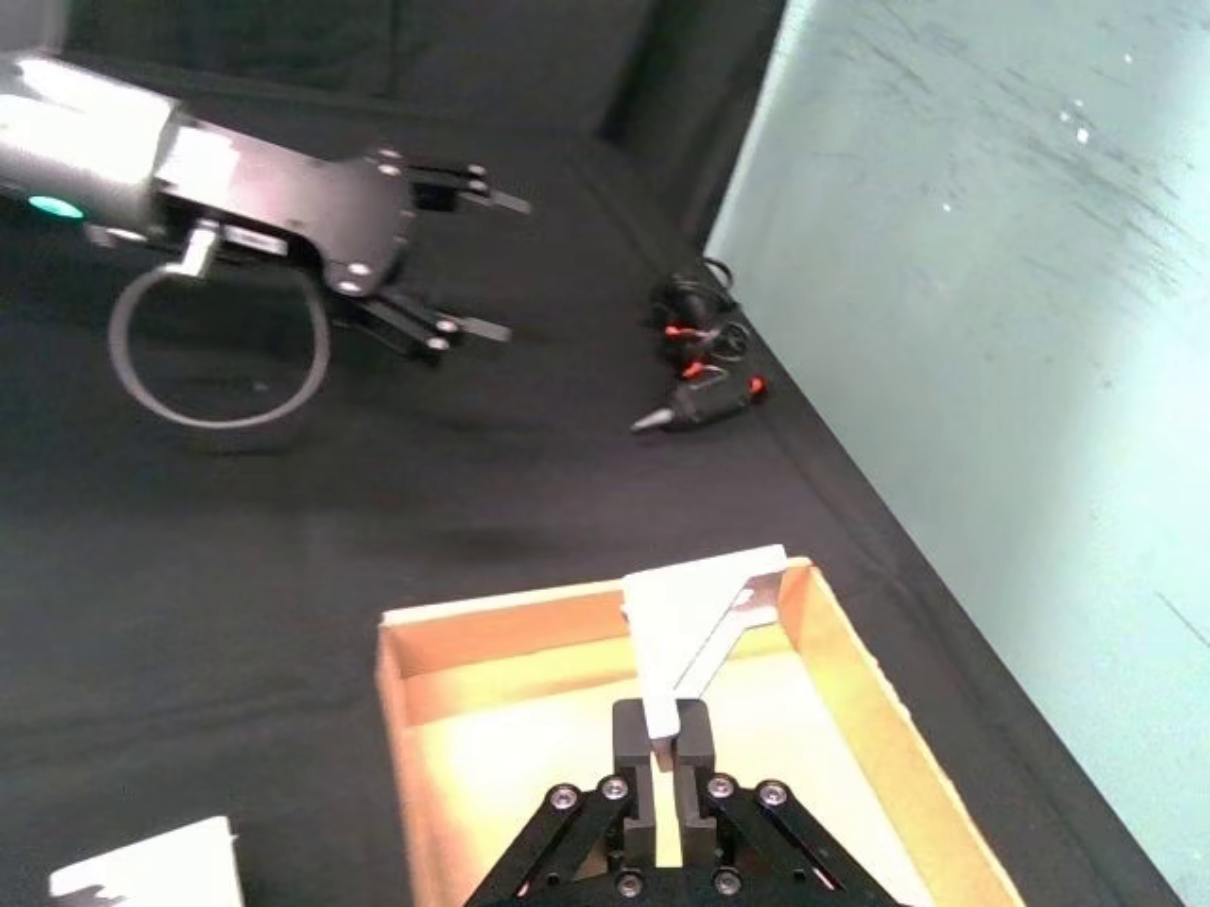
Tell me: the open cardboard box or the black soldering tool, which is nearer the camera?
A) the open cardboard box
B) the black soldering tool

A

